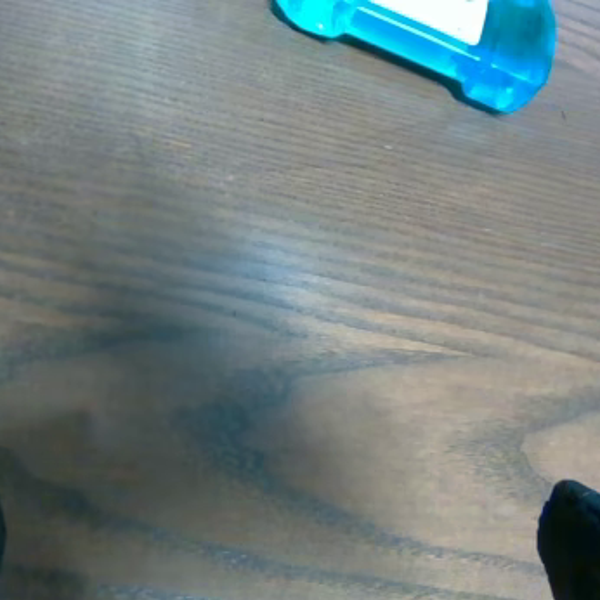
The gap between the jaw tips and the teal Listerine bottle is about 24.0 centimeters.
